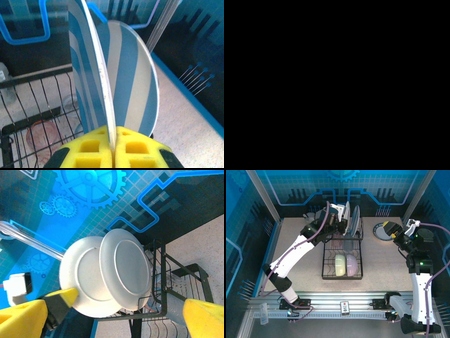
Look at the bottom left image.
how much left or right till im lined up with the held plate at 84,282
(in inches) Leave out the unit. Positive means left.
2.5
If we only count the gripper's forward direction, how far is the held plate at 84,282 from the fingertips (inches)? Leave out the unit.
6.9
